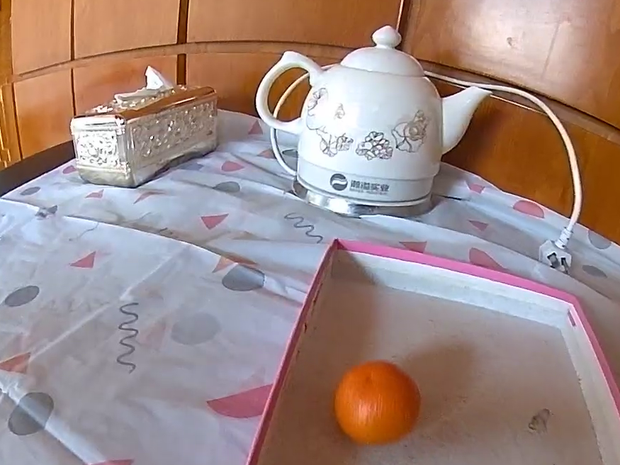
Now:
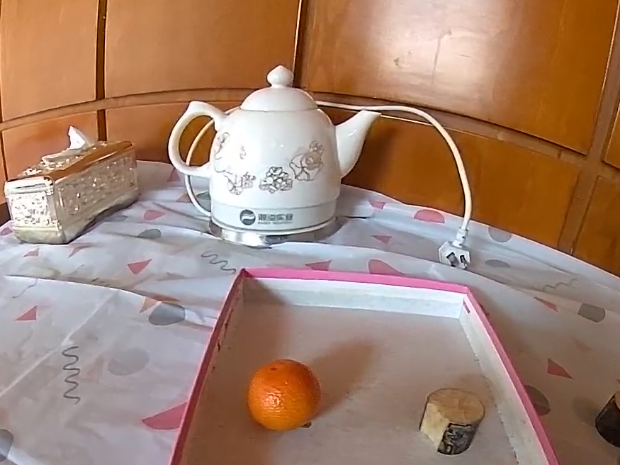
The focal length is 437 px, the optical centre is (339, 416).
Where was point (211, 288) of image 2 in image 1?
[294, 255]
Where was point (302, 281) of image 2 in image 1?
[398, 261]
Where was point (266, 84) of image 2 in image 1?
[370, 43]
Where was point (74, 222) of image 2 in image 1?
[145, 165]
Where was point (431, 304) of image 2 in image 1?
[533, 308]
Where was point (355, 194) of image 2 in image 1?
[453, 173]
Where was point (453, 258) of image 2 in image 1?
[554, 259]
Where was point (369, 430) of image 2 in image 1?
[466, 449]
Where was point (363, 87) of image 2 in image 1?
[470, 62]
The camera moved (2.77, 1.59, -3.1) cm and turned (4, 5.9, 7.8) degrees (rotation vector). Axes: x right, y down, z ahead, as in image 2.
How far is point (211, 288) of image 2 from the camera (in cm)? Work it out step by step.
Same point in image 1: (294, 255)
Lens distortion: too large to triangulate
Estimated depth: about 34.9 cm
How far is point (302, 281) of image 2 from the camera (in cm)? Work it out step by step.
Same point in image 1: (398, 261)
Lens distortion: too large to triangulate
Estimated depth: about 33.1 cm
